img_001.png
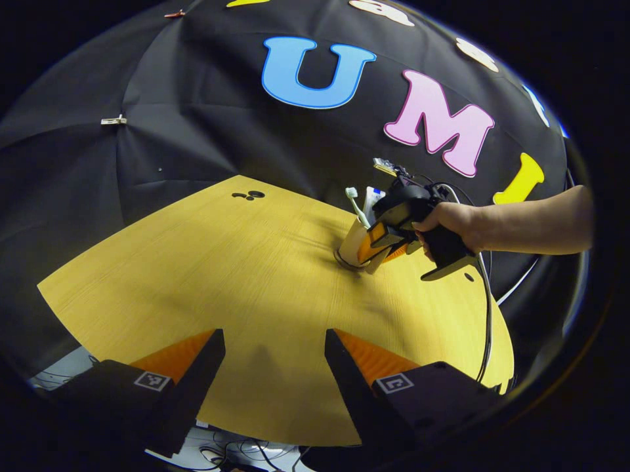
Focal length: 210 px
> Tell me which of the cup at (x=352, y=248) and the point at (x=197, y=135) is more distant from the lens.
the point at (x=197, y=135)
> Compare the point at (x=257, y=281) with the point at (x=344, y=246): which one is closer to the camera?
the point at (x=257, y=281)
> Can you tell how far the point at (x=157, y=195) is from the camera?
about 0.537 meters
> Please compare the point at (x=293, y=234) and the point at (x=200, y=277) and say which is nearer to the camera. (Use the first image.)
the point at (x=200, y=277)
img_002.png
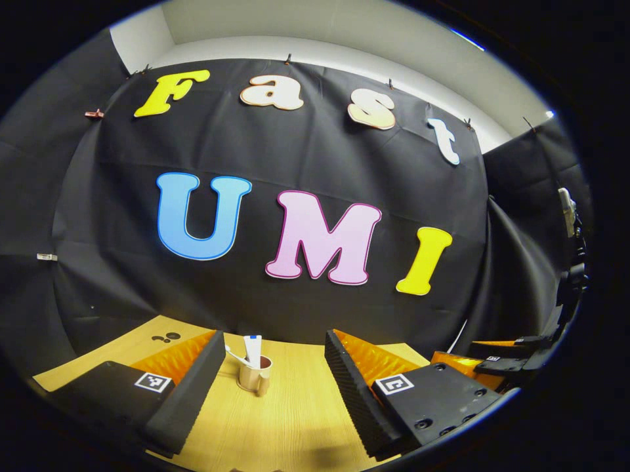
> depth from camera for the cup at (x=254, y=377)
about 0.402 meters
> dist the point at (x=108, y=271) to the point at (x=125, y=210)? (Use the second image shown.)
about 0.268 meters
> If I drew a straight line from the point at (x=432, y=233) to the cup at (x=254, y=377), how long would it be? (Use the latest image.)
about 0.807 meters
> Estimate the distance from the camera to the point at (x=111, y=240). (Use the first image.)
about 0.246 meters
